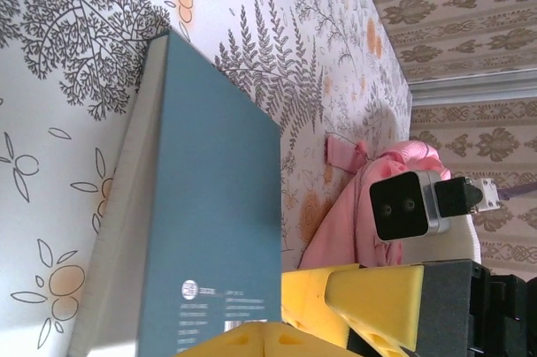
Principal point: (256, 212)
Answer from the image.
To reach the teal notebook, what x, y, z offset in centimetres should be added to the fingertip position? Axes are the camera's: x right, y down, z forward.
Answer: -2.0, -1.2, 4.8
In the camera's frame, with x right, y down, z forward, what is the (x, y, z) position of the book in centimetres?
Answer: -2.6, 2.0, 12.9
